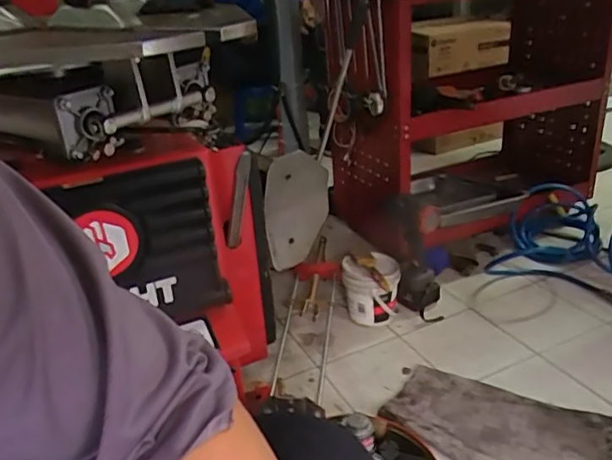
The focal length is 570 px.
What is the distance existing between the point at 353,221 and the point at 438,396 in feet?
2.218

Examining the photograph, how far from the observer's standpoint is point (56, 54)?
0.573 metres

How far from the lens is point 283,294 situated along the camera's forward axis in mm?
1314

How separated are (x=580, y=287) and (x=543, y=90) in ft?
1.789

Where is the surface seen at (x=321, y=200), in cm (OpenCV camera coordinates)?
(3.0, -5.7, 111.4)

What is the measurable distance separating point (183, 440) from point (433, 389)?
865 millimetres

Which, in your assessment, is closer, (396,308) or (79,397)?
(79,397)

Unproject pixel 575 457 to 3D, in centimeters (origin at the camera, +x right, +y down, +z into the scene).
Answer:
(42.5, 35.8, 90.4)

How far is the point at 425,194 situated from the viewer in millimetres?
1631

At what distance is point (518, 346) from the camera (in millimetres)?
1175

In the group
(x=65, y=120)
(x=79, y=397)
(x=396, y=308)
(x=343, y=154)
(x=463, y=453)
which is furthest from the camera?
(x=343, y=154)

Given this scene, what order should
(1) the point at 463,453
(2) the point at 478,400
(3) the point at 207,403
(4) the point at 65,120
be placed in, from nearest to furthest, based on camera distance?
(3) the point at 207,403
(4) the point at 65,120
(1) the point at 463,453
(2) the point at 478,400

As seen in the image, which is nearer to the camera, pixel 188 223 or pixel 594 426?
pixel 188 223

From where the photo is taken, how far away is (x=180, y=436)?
0.275m

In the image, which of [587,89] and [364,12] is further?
[587,89]

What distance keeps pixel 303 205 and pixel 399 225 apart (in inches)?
12.12

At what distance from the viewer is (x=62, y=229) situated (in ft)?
0.890

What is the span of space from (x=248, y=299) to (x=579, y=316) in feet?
2.457

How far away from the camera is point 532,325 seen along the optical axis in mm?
1220

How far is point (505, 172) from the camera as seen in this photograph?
1822mm

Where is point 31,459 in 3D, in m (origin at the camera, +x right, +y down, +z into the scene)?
(-0.123, 0.103, 0.256)

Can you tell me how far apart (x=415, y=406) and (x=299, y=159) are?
0.494 m

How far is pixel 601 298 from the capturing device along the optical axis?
51.49 inches
